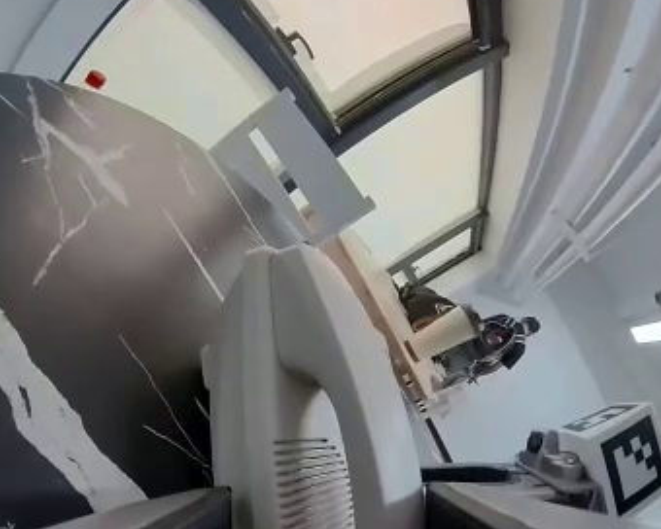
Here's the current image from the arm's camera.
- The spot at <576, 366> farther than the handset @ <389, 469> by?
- Approximately 3.175 meters
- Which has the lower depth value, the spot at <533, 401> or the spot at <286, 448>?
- The spot at <286, 448>
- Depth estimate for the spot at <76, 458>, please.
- Approximately 0.065 meters
